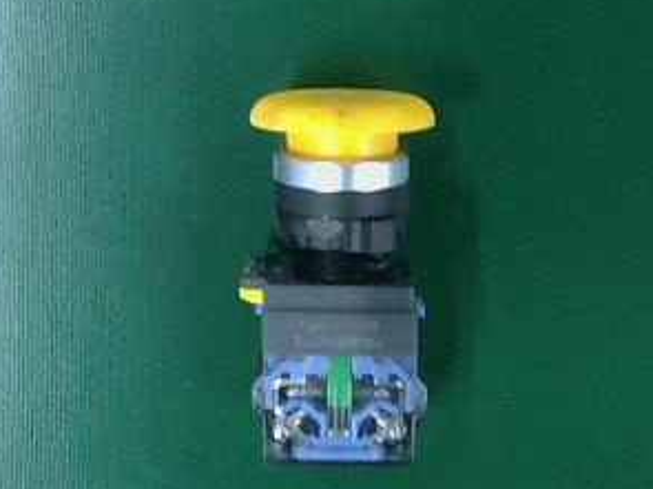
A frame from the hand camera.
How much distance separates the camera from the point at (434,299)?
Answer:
Maybe 0.242 meters.
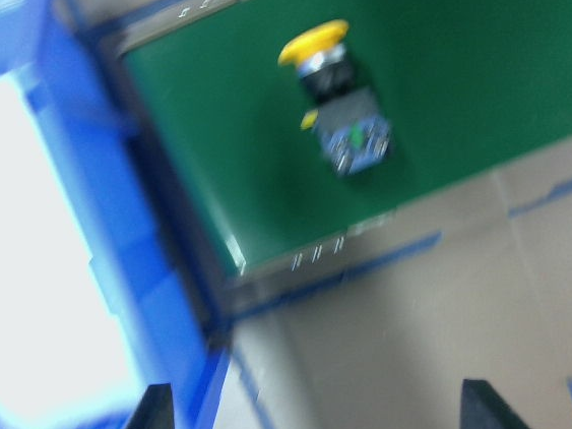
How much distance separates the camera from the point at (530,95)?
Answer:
Maybe 0.301 meters.
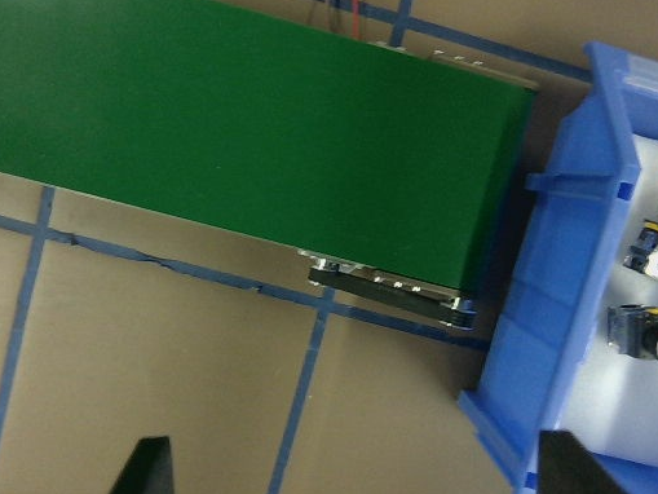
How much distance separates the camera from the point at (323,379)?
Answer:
Maybe 0.509 meters.
